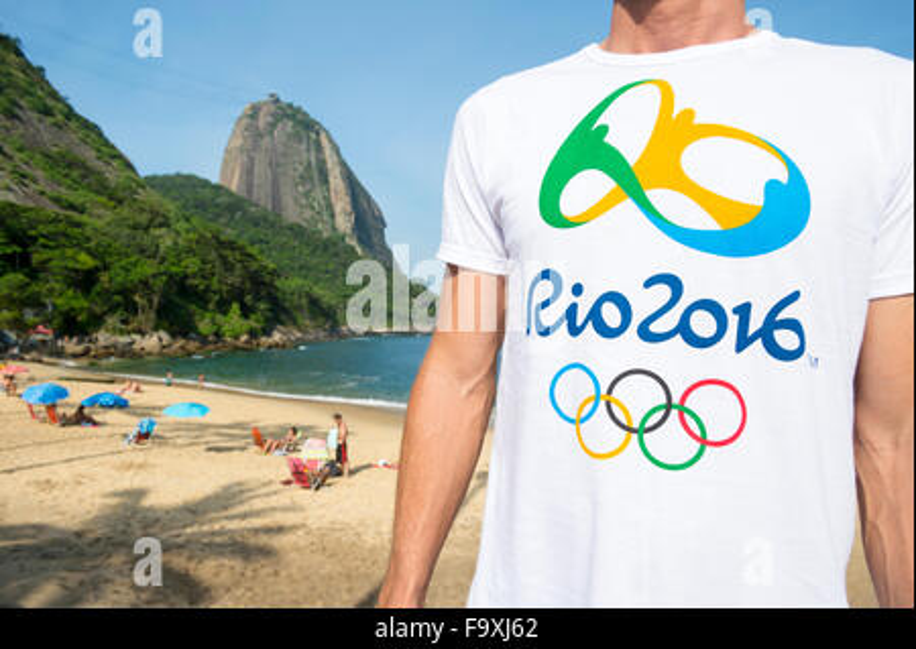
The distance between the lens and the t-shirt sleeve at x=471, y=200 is 24 inches.
